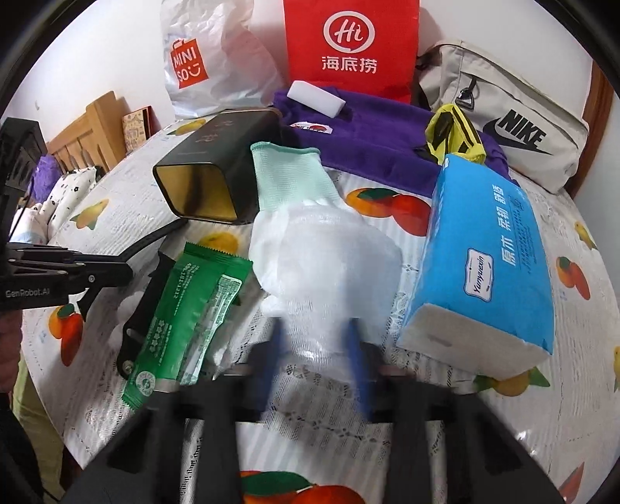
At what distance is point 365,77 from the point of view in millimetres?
312

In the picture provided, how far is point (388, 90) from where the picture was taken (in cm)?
31.9

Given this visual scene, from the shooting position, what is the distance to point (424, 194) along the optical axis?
0.700 feet

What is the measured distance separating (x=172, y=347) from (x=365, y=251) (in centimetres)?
13.3

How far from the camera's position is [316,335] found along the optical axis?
11.7 cm

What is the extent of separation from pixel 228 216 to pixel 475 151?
0.231m

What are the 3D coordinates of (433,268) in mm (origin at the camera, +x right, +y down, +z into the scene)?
(55, 2, 102)

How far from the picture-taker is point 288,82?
14.85 inches

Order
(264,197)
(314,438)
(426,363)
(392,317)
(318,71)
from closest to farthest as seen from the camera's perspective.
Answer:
(314,438) → (426,363) → (392,317) → (264,197) → (318,71)

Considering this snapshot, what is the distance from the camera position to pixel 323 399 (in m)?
0.115

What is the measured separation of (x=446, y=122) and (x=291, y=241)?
0.229 metres

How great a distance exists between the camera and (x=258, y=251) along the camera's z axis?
0.501ft

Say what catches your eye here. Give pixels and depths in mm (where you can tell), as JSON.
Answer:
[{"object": "beige fabric bag", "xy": [515, 128]}, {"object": "blue tissue pack", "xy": [484, 256], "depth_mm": 99}, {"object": "red paper bag", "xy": [350, 43]}, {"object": "crinkled white plastic bag", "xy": [217, 66]}]

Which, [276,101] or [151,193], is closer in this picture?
[151,193]

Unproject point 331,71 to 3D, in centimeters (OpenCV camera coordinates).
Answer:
(3.0, -33.8, 32.0)

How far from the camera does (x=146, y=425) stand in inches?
1.87

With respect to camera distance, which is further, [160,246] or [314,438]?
[160,246]

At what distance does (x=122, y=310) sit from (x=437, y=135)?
354 millimetres
